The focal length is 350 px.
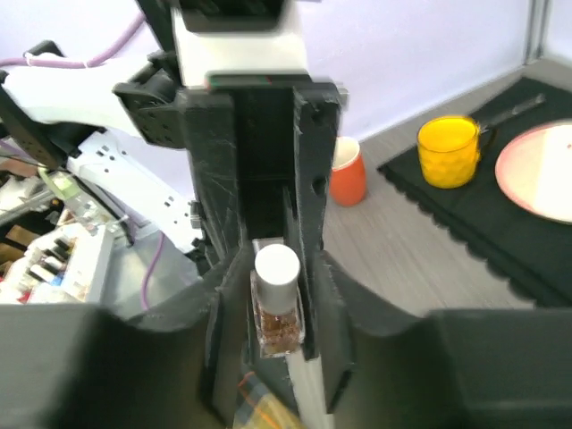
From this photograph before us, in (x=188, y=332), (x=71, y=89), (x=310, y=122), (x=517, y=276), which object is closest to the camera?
(x=188, y=332)

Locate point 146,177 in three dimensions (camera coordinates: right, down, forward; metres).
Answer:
(-0.191, -0.050, 0.471)

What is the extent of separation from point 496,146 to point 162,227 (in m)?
0.563

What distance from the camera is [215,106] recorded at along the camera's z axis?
0.471ft

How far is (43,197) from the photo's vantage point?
1143 millimetres

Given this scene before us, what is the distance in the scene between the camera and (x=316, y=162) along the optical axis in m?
0.160

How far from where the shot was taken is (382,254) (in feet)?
1.798

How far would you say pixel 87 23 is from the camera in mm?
585

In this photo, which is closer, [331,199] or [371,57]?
[331,199]

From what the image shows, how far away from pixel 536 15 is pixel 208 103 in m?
0.868

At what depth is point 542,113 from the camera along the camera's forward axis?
0.612 m

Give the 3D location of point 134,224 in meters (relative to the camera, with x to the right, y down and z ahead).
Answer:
(-0.364, 0.025, 0.831)

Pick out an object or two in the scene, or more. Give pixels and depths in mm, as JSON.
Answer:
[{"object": "yellow cup", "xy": [451, 147], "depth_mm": 552}, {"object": "orange cup", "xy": [349, 179], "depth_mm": 588}]

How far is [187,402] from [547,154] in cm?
65.6

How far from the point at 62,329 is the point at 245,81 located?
0.465 ft

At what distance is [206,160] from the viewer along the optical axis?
15.3cm

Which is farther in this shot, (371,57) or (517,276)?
(371,57)

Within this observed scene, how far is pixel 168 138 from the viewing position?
0.914 feet
